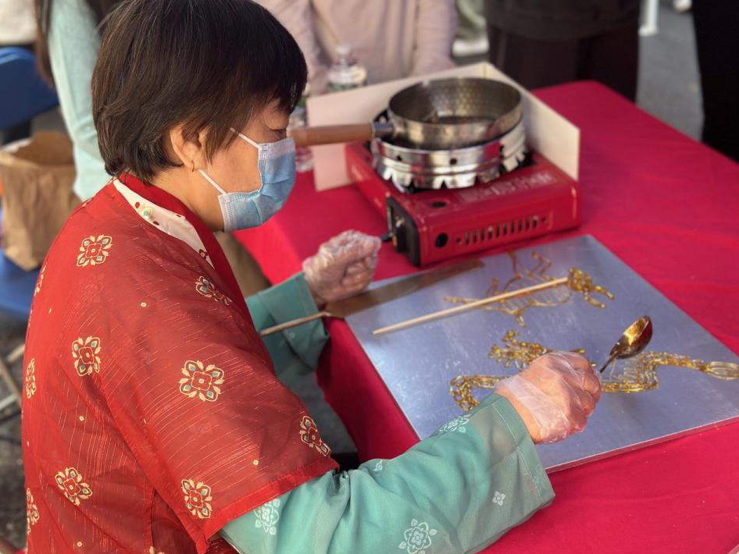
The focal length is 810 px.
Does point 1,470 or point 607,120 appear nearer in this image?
point 607,120

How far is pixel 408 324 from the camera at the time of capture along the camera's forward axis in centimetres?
122

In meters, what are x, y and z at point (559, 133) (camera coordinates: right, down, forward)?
(0.34, -0.26, 1.47)

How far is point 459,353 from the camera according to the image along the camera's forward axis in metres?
1.14

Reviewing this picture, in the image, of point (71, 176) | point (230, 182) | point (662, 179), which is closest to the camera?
point (230, 182)

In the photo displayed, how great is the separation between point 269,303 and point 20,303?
819 millimetres

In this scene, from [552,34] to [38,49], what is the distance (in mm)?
1441

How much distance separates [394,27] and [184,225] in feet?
4.14

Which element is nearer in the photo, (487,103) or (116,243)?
(116,243)

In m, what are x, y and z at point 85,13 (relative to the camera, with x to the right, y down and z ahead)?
(-0.63, -0.58, 1.80)

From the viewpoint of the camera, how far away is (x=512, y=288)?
1.28 m

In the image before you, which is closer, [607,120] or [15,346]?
[607,120]

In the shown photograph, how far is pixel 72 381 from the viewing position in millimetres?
872

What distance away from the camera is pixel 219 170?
98cm

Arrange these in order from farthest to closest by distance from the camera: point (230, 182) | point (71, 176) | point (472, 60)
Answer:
point (472, 60)
point (71, 176)
point (230, 182)

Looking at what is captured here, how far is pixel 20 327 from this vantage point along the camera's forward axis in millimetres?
2674

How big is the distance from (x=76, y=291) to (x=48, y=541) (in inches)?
12.4

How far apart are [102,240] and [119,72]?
0.61 feet

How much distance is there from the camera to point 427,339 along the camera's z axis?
3.86 feet

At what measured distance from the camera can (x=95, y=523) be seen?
916mm

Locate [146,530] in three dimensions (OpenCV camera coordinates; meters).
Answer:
(-0.25, 0.29, 0.91)

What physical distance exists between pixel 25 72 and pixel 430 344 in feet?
4.47

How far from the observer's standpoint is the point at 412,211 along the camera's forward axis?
1374mm
